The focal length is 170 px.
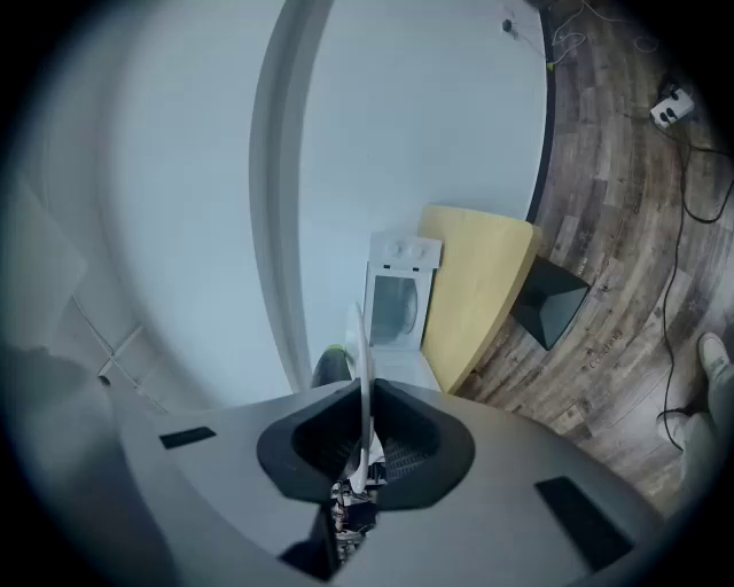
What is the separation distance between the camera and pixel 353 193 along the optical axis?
2.336ft

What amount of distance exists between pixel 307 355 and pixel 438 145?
1541mm

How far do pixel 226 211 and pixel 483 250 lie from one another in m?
0.920

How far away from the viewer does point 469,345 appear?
40.2cm

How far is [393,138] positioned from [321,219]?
48.7 cm

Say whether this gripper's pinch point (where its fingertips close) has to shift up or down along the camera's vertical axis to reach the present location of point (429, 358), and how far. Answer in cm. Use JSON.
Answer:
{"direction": "down", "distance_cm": 19.1}

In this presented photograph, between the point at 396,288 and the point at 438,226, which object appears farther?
the point at 396,288

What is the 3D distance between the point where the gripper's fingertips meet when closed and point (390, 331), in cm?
70.2

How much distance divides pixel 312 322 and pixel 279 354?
31.1cm

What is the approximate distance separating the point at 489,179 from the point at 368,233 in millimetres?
670

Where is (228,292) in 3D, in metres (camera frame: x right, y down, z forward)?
(-0.735, 0.002, 0.755)

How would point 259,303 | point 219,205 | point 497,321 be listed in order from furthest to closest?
point 259,303 → point 219,205 → point 497,321

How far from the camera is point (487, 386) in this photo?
106.3 cm

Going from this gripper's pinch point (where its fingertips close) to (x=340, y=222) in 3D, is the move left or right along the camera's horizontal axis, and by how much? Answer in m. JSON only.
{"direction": "left", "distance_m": 0.136}

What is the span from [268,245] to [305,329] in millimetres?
591

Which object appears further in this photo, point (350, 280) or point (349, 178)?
point (350, 280)

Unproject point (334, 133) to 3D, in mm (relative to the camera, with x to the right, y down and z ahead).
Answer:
(-152, -672, 573)

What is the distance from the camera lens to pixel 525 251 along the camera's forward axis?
254mm

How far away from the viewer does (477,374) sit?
3.918 feet

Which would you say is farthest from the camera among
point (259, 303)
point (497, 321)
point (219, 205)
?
point (259, 303)

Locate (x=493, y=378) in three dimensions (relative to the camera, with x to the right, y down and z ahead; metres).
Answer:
(0.897, 0.629, 1.029)

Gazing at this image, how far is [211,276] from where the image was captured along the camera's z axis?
0.698 m

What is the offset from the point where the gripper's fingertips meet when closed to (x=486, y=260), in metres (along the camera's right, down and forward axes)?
(0.282, -0.128, 0.255)

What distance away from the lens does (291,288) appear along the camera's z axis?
0.951m

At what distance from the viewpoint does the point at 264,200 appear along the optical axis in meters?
0.664

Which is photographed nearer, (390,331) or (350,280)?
(390,331)

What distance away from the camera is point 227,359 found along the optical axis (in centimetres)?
104.0
